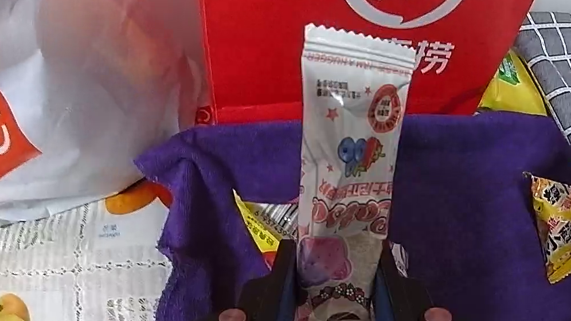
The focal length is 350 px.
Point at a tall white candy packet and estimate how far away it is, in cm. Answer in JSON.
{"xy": [355, 77], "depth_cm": 8.4}
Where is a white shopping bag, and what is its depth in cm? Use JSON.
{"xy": [81, 59], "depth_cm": 13.4}
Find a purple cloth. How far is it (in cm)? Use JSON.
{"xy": [464, 222], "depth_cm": 24.9}
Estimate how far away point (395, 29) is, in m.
0.201
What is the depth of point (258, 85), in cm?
21.6
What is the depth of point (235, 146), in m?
0.231
